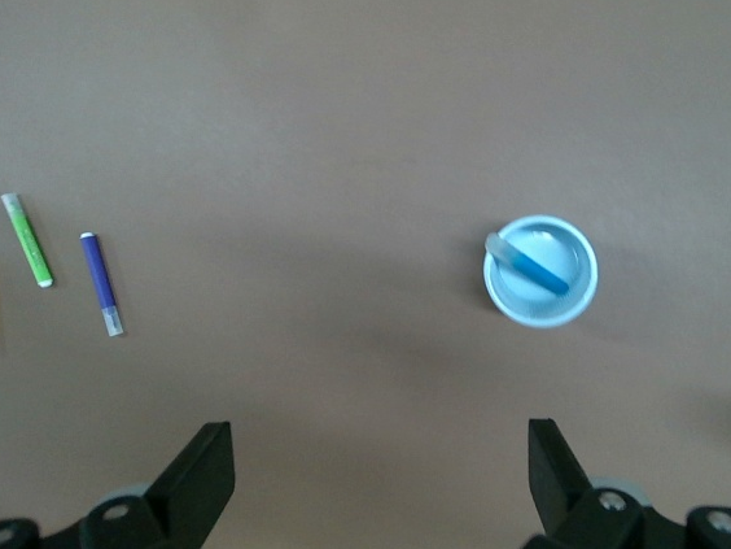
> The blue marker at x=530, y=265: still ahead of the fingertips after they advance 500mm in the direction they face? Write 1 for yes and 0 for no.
0
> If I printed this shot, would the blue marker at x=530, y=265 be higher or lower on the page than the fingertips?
Higher
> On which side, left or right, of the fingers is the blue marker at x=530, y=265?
Right
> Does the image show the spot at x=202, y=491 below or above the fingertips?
Below
